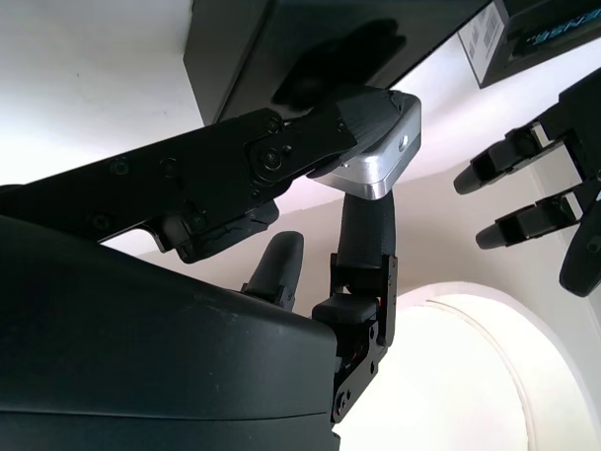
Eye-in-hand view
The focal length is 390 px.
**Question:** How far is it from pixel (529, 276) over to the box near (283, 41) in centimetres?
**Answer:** 123.0 cm

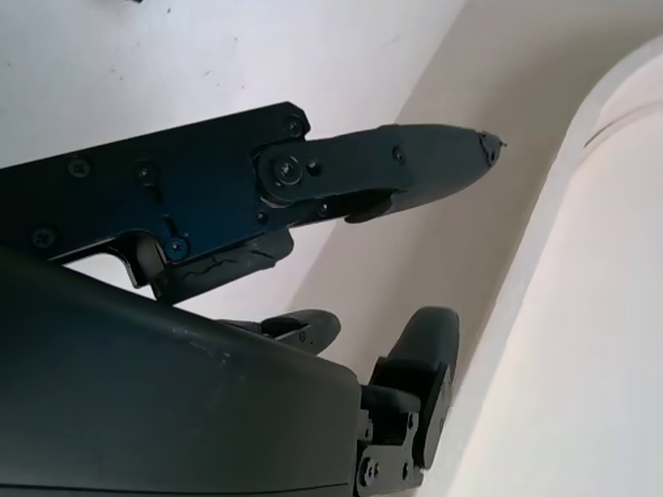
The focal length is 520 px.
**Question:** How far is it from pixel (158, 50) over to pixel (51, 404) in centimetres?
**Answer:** 24.8 cm

